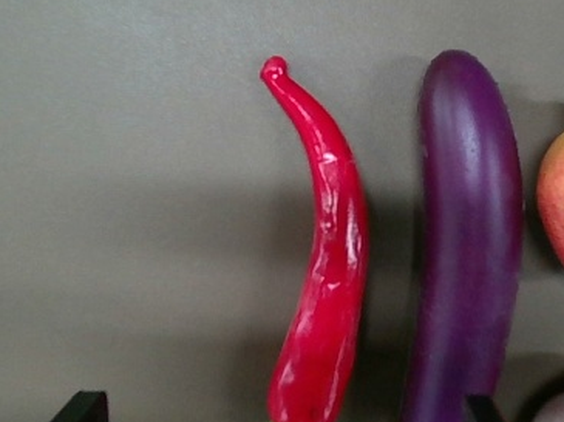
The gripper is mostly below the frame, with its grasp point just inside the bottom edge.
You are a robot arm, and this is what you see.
[INFO] horizontal and vertical fingertip correction for the eggplant at <472, 173> (meters; positive means right and down): (+0.067, -0.058)
[INFO] the eggplant at <472, 173> ahead of fingertips along the gripper's axis (meters): 0.074
[INFO] the chili at <311, 374> offset from fingertips along pointing direction (meters): 0.078
[INFO] the chili at <311, 374> sideways correction (meters; count right as positive): +0.005
